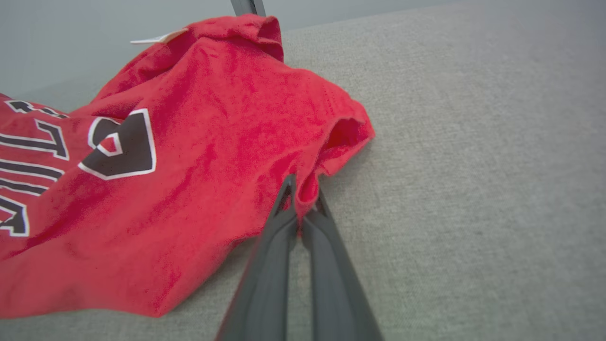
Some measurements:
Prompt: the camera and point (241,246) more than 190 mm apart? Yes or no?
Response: no

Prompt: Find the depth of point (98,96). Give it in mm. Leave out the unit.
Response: 186

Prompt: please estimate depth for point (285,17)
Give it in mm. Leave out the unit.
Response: 504

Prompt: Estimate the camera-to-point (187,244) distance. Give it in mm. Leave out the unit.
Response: 119

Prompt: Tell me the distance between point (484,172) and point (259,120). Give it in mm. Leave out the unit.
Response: 134

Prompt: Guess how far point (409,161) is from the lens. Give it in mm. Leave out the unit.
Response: 135

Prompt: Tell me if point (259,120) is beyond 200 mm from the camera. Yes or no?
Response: no

